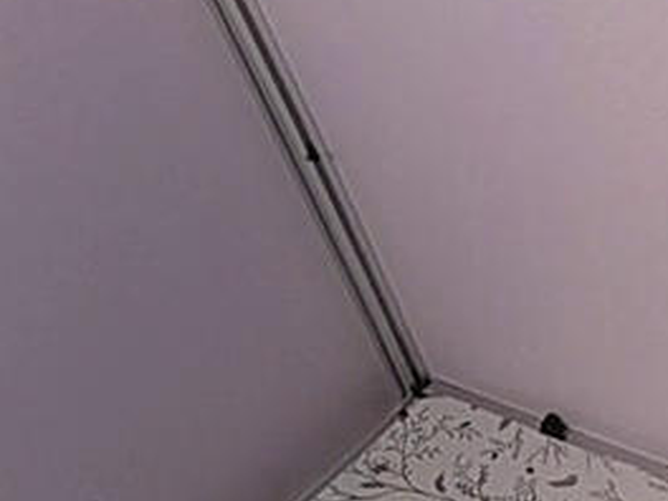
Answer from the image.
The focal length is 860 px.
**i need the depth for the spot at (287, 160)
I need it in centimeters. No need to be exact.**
around 83 centimeters

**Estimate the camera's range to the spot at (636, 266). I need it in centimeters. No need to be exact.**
around 60 centimeters

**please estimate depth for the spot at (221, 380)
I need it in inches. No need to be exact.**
around 32 inches

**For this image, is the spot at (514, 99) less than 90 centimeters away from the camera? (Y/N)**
Y

